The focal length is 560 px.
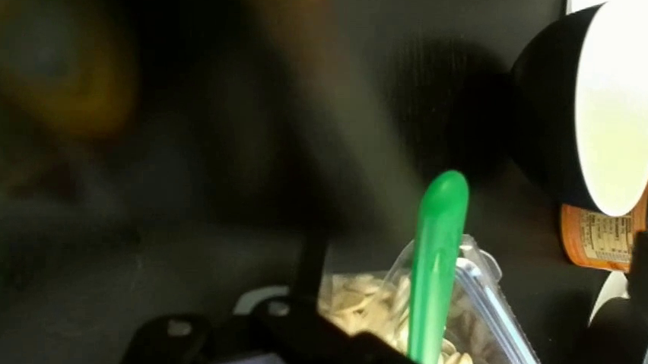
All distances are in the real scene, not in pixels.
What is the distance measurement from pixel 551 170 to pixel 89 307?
0.701 feet

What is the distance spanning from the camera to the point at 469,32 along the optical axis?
0.302 metres

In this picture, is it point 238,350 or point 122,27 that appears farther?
point 122,27

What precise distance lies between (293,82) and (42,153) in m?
0.094

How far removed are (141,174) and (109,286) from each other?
0.037 metres

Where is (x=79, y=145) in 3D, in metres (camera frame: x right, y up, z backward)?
(-0.072, 0.011, -0.174)

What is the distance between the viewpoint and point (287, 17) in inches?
8.73

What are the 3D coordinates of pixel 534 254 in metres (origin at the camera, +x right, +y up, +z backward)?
(0.140, -0.049, -0.359)

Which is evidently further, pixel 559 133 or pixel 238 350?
pixel 559 133

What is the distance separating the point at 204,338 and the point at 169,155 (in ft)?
0.327

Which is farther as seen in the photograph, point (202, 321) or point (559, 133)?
point (559, 133)

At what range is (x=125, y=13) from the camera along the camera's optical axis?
0.182 m

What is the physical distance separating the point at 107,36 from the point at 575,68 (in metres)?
0.198

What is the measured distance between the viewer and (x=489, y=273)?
20.6cm

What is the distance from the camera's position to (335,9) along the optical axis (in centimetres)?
23.7

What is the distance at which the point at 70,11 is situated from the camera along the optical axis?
0.562 feet

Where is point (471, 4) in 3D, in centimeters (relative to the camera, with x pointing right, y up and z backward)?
(8.1, 9.8, -30.2)

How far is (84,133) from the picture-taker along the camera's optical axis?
175mm

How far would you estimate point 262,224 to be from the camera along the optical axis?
21.8 cm

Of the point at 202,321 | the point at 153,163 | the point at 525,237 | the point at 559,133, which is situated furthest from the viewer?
the point at 525,237

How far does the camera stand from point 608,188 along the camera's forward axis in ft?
0.927

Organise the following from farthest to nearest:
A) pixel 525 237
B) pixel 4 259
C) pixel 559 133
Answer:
pixel 525 237
pixel 559 133
pixel 4 259

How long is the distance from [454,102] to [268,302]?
20.8cm
